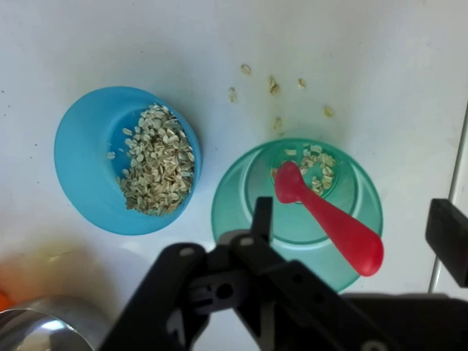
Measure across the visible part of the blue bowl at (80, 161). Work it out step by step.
Real size ≈ 11.7 cm
Edges: (84, 217), (166, 103)
Size in the image = √((166 - 84)² + (217 - 103)²) = 140 px
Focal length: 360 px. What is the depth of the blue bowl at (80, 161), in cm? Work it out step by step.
Depth = focal length · real size / size in the image = 360 · 11.7 / 140 = 30.1 cm
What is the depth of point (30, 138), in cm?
34.1
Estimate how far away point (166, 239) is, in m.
0.347
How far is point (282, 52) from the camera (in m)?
0.299
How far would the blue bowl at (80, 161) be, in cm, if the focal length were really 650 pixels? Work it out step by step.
Depth = focal length · real size / size in the image = 650 · 11.7 / 140 = 54.3 cm
